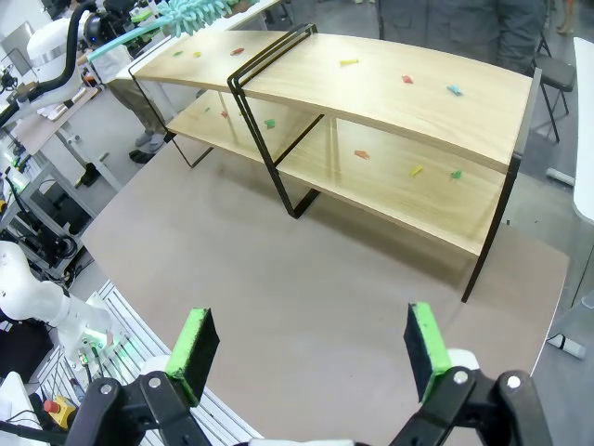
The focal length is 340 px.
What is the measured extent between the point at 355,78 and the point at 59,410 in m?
1.074

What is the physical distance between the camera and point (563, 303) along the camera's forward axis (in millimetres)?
1131

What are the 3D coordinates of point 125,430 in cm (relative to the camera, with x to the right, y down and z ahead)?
(-5.5, 6.4, 8.3)

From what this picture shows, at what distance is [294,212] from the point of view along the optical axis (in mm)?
744

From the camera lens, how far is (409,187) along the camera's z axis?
0.524 metres

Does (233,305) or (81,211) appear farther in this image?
(81,211)

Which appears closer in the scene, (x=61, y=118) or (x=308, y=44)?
(x=308, y=44)

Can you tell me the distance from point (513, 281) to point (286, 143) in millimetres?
522

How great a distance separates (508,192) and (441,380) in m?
0.314

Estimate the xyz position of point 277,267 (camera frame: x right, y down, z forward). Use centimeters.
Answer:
(-4.2, 7.9, 69.3)

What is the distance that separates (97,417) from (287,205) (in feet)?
2.150

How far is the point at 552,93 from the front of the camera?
1814 mm

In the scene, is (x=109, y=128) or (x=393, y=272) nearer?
(x=393, y=272)

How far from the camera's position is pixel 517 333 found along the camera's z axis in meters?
0.483

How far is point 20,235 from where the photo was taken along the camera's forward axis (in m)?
1.956

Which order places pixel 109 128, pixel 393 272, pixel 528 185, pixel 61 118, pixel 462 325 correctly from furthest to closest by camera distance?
1. pixel 109 128
2. pixel 61 118
3. pixel 528 185
4. pixel 393 272
5. pixel 462 325

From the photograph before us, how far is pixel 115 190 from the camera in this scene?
2508 mm

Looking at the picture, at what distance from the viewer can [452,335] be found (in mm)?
520

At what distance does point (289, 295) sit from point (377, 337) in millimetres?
191

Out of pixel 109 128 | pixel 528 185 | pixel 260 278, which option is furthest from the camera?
pixel 109 128

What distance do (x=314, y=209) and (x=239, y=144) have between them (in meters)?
0.219

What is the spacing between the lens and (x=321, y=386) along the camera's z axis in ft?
1.749

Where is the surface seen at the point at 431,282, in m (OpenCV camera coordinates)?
(0.248, 0.098, 0.587)
